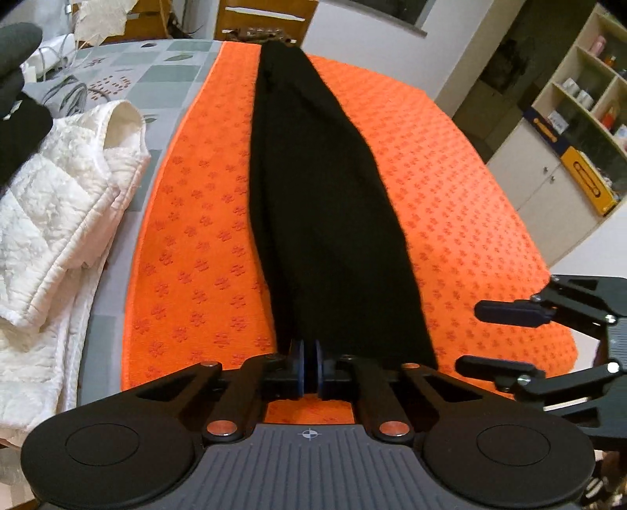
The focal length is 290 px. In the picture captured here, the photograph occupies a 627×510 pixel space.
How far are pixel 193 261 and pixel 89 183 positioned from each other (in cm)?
10.0

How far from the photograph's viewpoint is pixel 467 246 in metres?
0.33

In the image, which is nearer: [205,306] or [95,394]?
[95,394]

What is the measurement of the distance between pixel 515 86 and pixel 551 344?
3215 millimetres

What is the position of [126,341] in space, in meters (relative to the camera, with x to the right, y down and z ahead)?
(-0.121, 0.046, 0.162)

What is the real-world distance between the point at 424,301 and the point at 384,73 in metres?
2.15

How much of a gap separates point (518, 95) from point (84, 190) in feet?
11.57

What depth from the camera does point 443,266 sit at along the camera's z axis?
0.29 m

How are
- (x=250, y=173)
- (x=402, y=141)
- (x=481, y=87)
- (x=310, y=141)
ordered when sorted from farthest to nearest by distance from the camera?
(x=481, y=87), (x=402, y=141), (x=310, y=141), (x=250, y=173)

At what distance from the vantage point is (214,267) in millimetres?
213

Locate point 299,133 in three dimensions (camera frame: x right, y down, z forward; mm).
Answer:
(-13, -169, 328)

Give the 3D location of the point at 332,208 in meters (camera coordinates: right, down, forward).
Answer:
(0.022, -0.060, 0.268)

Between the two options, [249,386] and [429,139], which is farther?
[429,139]

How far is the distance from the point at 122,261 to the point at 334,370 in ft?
0.60

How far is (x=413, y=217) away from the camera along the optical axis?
328mm

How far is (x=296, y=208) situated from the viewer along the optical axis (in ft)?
0.83

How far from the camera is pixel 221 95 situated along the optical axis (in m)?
0.36

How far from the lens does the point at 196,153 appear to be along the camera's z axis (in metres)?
0.28

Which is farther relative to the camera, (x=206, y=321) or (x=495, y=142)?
(x=495, y=142)

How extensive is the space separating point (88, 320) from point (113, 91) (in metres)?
0.38

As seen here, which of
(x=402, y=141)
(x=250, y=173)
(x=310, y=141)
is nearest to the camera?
(x=250, y=173)

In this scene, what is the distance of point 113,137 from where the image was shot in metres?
0.18

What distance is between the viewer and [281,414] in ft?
0.55
